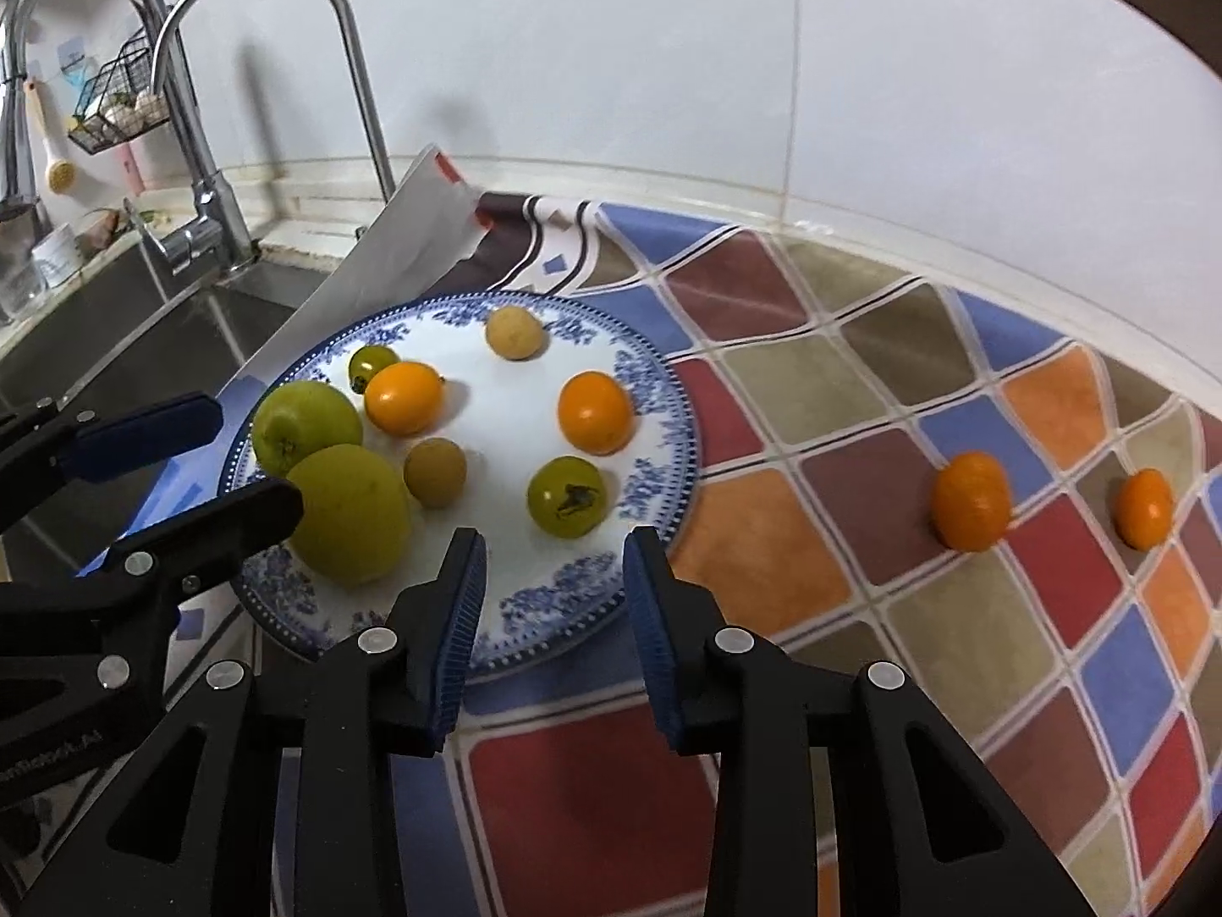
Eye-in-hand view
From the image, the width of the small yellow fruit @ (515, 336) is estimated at 3.0 centimeters.
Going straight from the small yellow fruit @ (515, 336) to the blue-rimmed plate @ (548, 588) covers 13.3 centimeters.
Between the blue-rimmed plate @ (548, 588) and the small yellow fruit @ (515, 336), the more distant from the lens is the small yellow fruit.
